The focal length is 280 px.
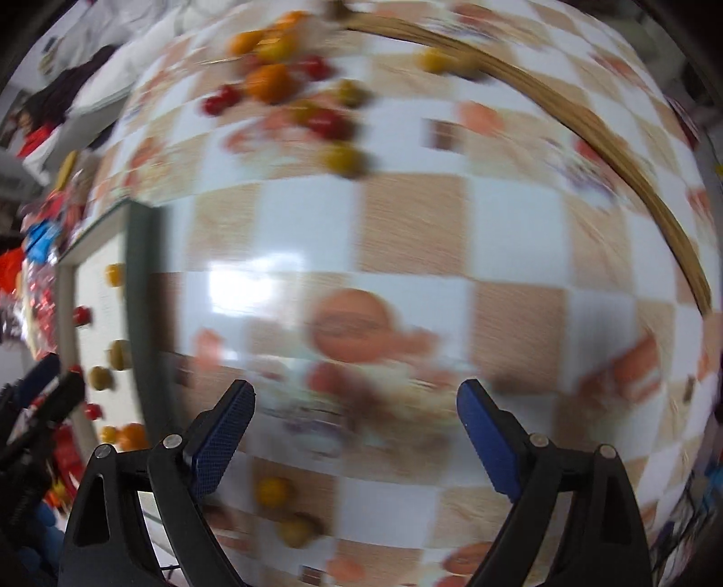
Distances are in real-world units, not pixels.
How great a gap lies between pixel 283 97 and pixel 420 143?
0.375ft

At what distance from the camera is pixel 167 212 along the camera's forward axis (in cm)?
18.9

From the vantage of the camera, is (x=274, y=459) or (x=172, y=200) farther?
(x=172, y=200)

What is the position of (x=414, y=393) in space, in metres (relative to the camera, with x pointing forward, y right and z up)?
(0.148, 0.033, -0.048)

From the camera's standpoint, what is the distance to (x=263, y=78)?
14.6 centimetres

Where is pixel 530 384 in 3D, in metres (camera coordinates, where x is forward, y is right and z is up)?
(0.134, 0.103, -0.045)

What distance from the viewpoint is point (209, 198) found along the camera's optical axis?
18.0 centimetres

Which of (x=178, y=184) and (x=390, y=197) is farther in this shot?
(x=178, y=184)

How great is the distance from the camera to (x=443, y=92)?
0.482 ft

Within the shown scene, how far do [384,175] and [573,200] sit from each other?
0.128 meters

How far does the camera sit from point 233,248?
173 mm

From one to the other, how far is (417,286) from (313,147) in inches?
4.55

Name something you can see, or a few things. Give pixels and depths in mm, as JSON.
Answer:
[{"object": "brownish fruit", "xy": [295, 530], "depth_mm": 142}, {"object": "yellow tomato", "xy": [274, 489], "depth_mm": 150}, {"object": "checked tablecloth", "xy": [407, 226], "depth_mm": 151}]

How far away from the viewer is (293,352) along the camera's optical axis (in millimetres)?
162

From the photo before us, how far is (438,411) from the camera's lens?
0.145 meters

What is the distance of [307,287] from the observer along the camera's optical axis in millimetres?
161

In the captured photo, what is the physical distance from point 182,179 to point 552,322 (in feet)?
0.965
